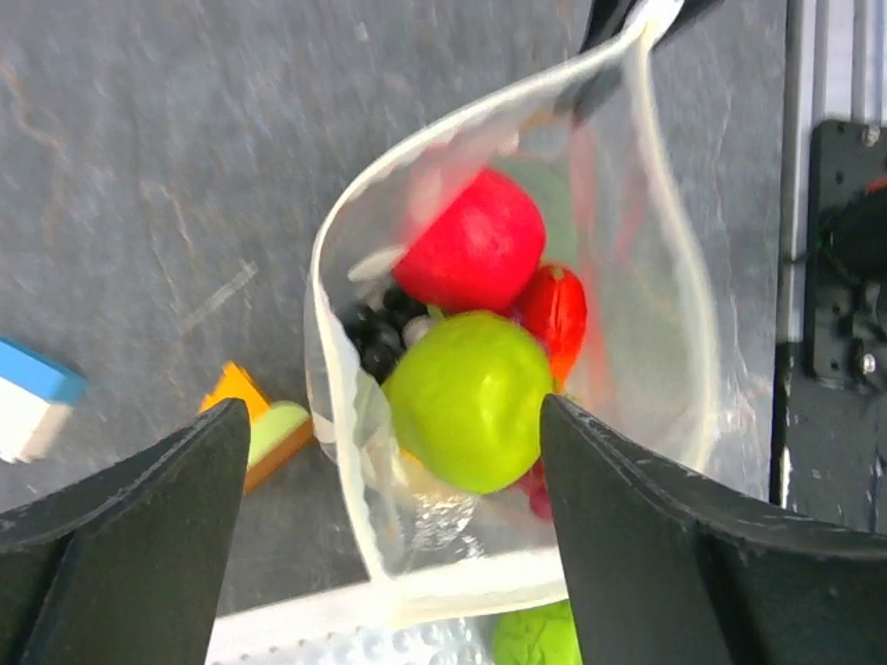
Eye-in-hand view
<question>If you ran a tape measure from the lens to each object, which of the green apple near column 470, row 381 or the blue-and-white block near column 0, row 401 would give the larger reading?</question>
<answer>the blue-and-white block</answer>
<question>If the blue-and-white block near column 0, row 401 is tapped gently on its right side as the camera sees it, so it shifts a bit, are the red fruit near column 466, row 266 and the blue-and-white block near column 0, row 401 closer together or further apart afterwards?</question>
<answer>further apart</answer>
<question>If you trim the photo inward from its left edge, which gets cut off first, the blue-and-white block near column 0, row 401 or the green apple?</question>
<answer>the blue-and-white block</answer>
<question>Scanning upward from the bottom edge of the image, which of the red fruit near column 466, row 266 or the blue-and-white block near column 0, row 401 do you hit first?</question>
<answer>the blue-and-white block</answer>
